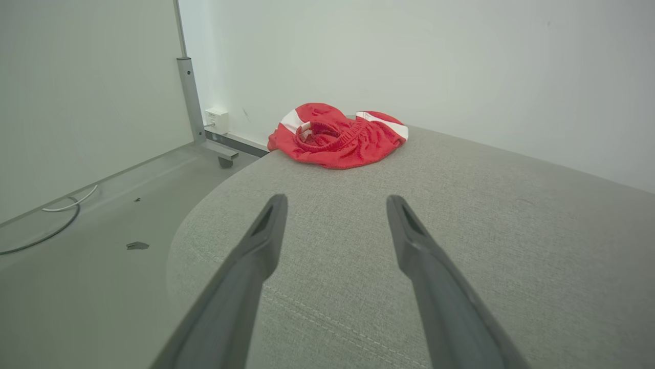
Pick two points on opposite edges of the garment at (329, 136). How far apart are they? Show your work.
Physical size ≈ 20.8 cm
Endpoints: (277, 128), (397, 147)
Apparent size = √((397 - 277)² + (147 - 128)²) = 121 px
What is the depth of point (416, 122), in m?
0.723
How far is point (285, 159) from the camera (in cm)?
39.0
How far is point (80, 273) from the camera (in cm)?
54.8
